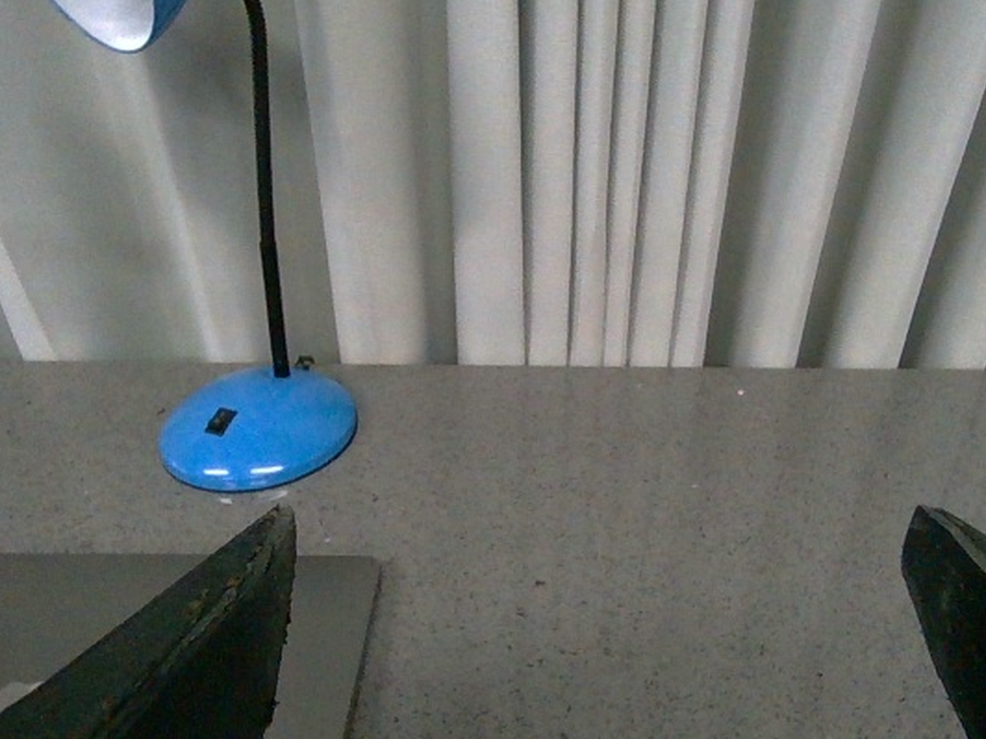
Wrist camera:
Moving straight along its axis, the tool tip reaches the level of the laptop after 20 centimeters.
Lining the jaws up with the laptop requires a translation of 29 centimeters left and 24 centimeters down.
